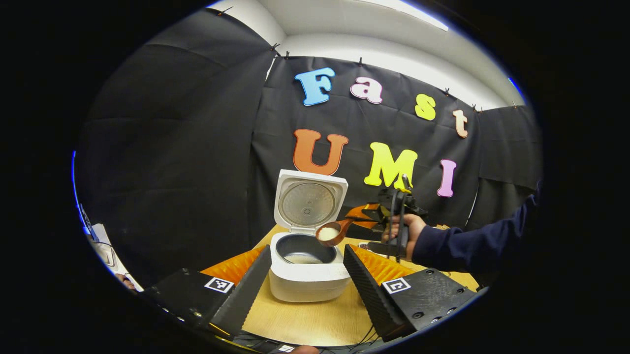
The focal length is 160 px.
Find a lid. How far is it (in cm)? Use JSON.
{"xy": [309, 192], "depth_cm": 48.5}
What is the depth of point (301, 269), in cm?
29.5
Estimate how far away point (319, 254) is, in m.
0.49
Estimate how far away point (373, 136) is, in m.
0.85
